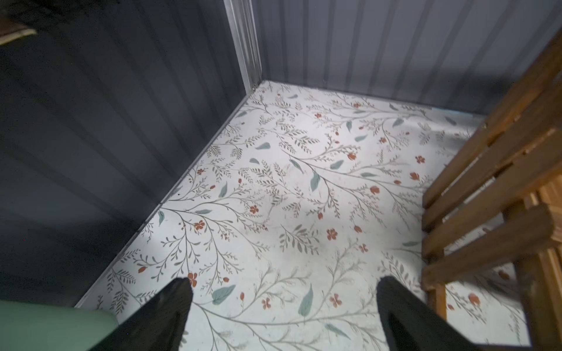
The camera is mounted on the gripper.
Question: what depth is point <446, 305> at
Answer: 230 millimetres

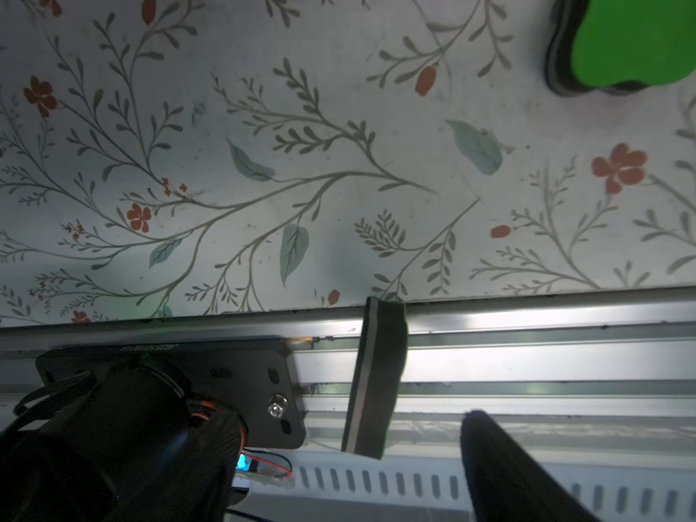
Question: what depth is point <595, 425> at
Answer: 152 millimetres

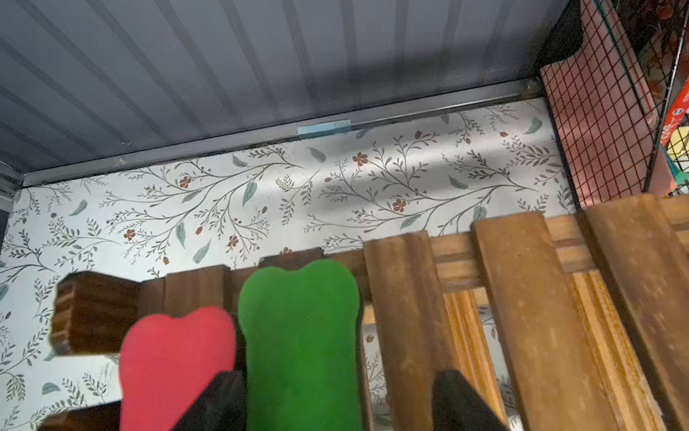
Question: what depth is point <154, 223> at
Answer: 444 millimetres

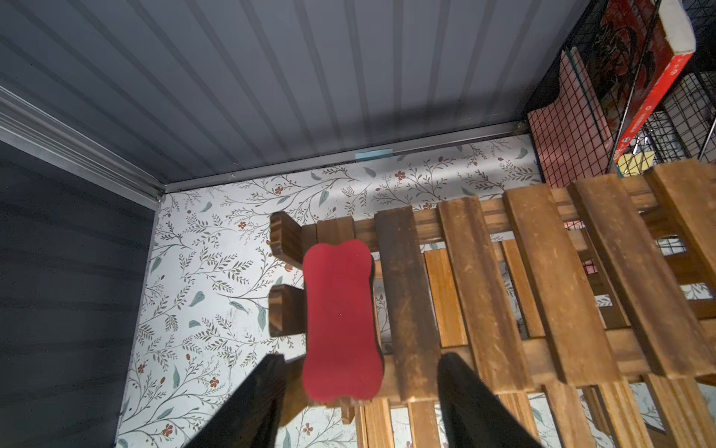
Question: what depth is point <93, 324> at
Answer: 423 millimetres

